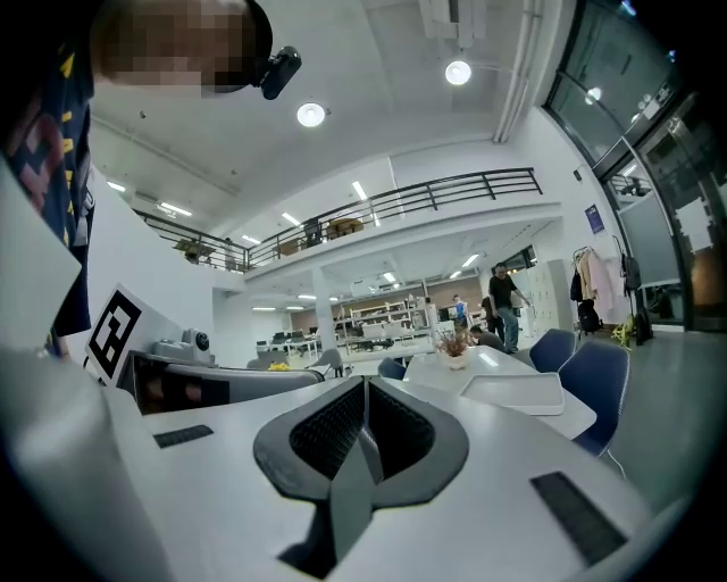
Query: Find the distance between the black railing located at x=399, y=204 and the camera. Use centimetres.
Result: approx. 332.7 centimetres
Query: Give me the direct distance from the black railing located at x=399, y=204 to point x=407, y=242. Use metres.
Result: approx. 1.011 metres
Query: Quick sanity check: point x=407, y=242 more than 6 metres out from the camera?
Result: nope
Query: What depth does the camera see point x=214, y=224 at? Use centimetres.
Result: approx. 481.9 centimetres
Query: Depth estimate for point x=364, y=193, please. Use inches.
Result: approx. 219.9 inches
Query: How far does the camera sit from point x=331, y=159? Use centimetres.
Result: approx. 355.1 centimetres
